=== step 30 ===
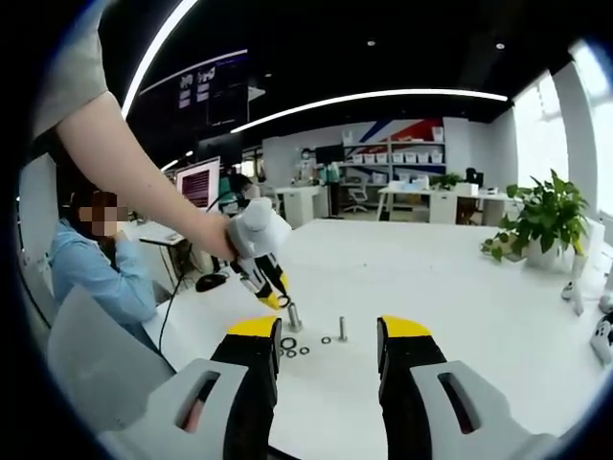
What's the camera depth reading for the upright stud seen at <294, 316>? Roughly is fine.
0.4 m
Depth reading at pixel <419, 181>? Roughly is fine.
3.2 m
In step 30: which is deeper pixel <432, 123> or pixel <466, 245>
pixel <432, 123>
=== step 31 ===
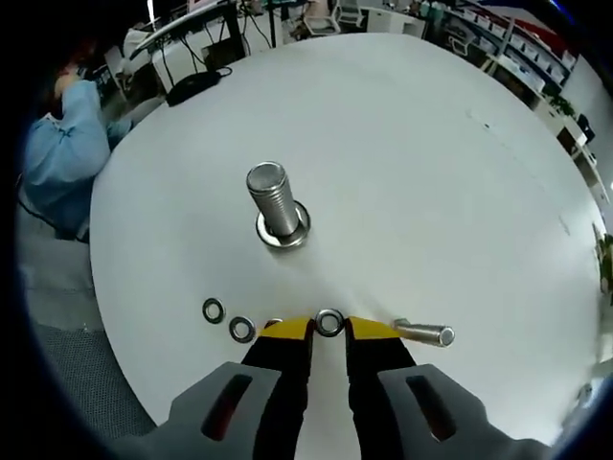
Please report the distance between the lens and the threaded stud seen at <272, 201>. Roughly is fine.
0.1 m
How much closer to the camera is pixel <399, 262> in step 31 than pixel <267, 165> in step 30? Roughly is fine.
6.1 m
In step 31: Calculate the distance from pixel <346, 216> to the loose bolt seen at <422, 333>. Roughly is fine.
0.1 m
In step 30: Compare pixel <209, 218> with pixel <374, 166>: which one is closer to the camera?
pixel <209, 218>
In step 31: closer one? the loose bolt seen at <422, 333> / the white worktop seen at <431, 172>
the loose bolt
